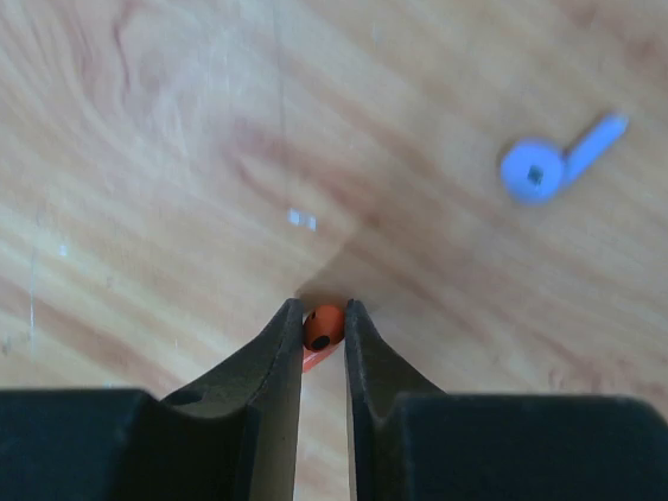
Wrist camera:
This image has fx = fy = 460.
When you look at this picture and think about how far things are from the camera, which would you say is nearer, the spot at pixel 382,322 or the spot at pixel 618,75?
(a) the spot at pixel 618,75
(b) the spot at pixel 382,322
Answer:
a
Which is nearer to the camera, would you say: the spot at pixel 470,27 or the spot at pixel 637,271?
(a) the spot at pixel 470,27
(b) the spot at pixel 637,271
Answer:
a
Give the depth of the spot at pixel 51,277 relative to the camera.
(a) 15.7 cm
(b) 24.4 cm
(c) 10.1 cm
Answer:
a
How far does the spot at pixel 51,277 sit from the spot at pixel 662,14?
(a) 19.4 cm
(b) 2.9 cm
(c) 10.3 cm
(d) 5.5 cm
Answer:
a
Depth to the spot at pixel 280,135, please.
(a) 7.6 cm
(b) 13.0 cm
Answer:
b
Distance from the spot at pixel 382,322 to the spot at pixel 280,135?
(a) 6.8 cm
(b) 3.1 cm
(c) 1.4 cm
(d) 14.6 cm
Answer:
a
